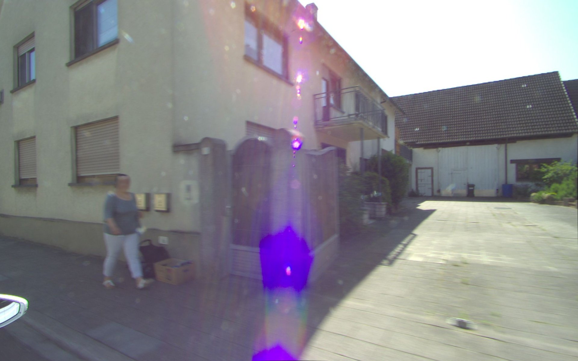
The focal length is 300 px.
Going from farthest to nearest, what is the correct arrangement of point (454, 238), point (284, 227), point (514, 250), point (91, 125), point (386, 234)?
point (386, 234)
point (454, 238)
point (91, 125)
point (514, 250)
point (284, 227)

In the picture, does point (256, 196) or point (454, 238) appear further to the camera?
point (454, 238)

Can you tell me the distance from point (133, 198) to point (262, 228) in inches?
80.0

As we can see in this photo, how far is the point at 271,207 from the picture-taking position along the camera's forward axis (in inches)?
164

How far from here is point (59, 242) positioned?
702 cm

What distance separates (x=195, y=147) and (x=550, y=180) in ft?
70.4

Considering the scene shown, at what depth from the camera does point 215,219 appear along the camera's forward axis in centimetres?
440

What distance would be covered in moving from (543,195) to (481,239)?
12805 millimetres

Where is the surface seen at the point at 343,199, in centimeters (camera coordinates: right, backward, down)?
(136, -753, 33)

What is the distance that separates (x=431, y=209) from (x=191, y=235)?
13047 mm

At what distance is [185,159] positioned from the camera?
4787 mm

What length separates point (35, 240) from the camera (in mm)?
7705

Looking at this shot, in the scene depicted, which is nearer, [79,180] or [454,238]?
[79,180]

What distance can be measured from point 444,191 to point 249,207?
73.2 ft

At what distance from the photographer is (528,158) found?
20.3 m

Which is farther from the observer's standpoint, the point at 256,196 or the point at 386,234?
the point at 386,234

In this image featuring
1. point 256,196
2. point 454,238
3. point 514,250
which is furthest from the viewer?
point 454,238

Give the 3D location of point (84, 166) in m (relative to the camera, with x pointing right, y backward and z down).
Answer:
(-4.65, -6.69, -0.43)

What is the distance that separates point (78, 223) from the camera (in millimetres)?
6521

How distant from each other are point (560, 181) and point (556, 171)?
0.70 metres

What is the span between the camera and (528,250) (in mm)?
5974

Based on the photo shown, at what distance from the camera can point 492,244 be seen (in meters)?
6.58

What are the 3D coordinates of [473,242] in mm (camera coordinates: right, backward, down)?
(4225, -6777, 1258)
